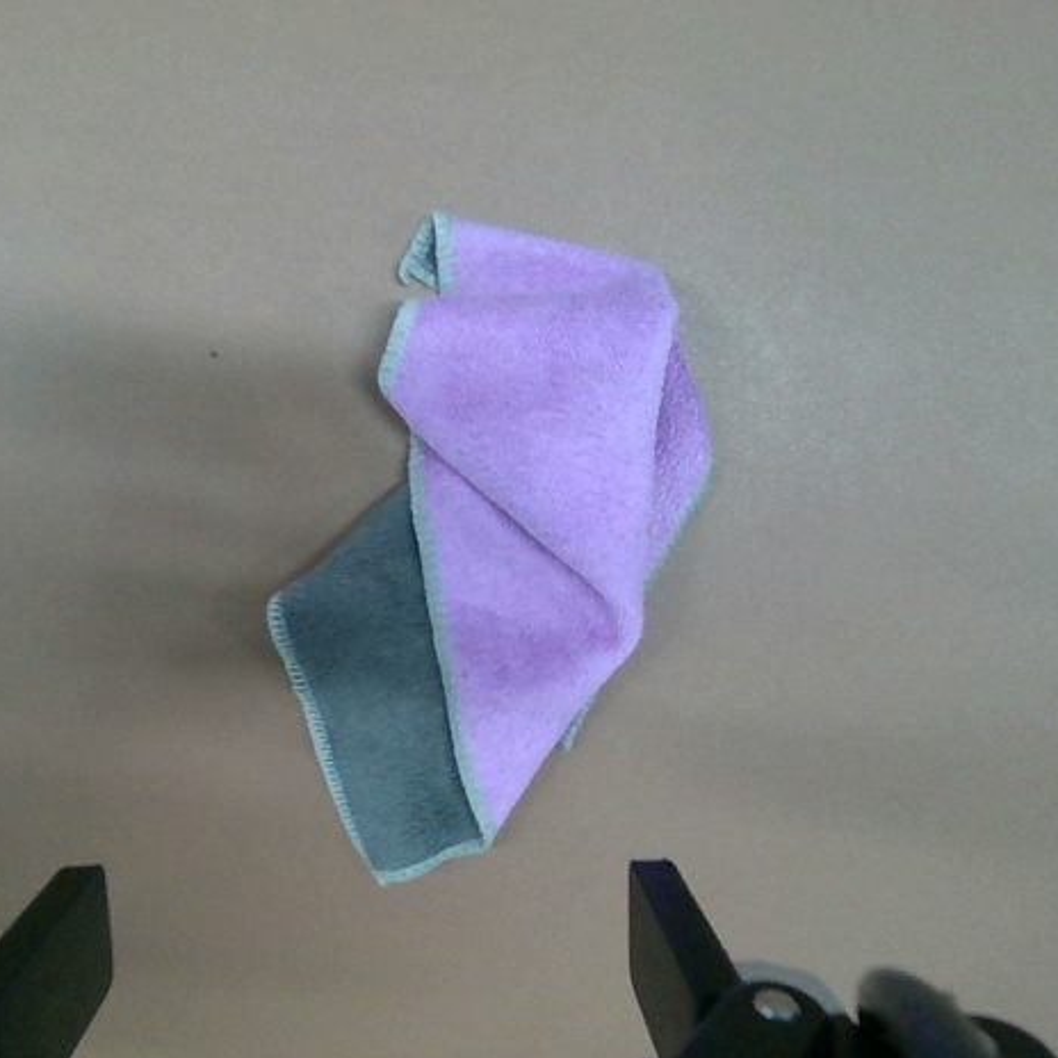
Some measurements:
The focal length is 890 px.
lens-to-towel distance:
30.7 centimeters.
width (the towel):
9.8 centimeters.
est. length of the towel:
22.9 centimeters.
